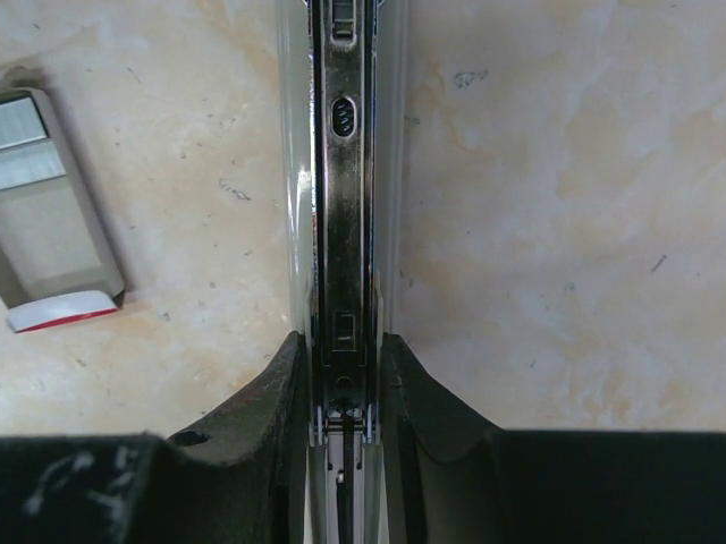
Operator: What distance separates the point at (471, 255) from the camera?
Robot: 6.6 inches
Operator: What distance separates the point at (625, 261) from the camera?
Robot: 6.6 inches
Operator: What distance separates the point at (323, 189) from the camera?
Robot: 4.7 inches
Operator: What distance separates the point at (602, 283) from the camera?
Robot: 6.7 inches
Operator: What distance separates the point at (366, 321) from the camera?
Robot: 5.0 inches
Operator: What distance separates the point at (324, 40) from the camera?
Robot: 4.5 inches
